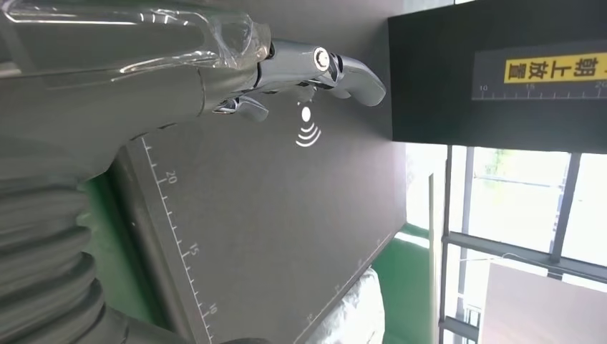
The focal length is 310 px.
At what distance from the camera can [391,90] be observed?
0.395m

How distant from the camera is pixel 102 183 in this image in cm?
16.3
